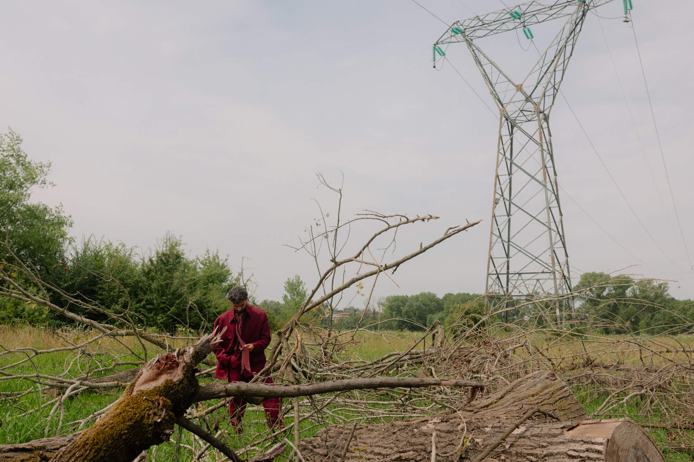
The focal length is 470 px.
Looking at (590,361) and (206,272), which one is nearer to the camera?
(590,361)

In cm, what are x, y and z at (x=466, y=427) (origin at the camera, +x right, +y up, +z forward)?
(67, -112, 271)

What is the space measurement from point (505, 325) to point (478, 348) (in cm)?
50

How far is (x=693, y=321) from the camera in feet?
18.8

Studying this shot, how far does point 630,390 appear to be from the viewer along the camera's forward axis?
18.3ft

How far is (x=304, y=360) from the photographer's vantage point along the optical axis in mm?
5606

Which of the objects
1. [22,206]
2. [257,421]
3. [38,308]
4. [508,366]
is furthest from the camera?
[22,206]

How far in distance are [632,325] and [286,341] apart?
4546mm

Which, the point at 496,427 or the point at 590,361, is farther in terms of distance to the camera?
the point at 590,361

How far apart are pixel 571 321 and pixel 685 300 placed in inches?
117

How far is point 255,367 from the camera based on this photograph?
16.6ft

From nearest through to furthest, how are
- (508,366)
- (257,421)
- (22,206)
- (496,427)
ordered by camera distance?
1. (496,427)
2. (257,421)
3. (508,366)
4. (22,206)

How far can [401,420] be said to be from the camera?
3.67 meters

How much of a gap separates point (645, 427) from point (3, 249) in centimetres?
2674

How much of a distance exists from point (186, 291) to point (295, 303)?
640 inches

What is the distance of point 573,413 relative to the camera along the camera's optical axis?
344 cm

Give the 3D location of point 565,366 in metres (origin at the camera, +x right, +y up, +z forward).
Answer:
(2.94, -1.83, 6.53)

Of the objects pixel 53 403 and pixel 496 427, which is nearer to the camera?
pixel 496 427

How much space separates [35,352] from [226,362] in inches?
88.2

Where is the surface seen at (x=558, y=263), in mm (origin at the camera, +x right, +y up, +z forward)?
(4979, -785, 11429)

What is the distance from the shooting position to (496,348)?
5322 millimetres

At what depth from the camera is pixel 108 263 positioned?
17.0 meters

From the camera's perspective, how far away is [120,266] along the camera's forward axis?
16.1 meters
